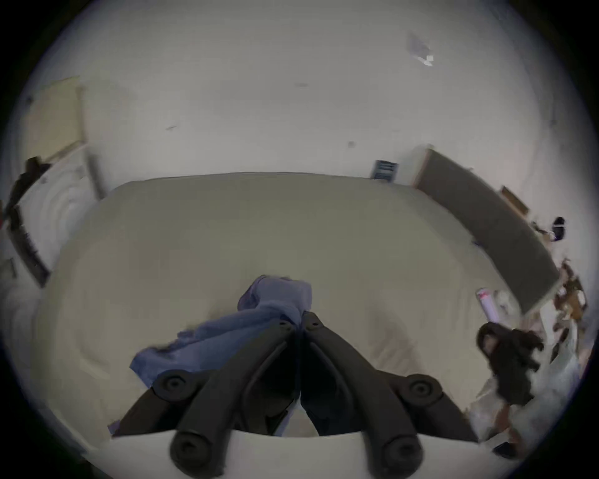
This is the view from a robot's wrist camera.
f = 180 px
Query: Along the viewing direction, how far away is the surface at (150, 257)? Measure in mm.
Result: 372 millimetres
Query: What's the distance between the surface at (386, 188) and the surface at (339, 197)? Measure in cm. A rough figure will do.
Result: 39 centimetres
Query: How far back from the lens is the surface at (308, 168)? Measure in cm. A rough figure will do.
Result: 95 centimetres
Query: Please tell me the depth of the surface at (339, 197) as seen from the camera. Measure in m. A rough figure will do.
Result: 0.74 metres
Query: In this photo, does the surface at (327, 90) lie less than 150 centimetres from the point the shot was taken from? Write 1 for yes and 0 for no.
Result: 1
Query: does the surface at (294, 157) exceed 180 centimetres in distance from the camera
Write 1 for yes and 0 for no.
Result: 0
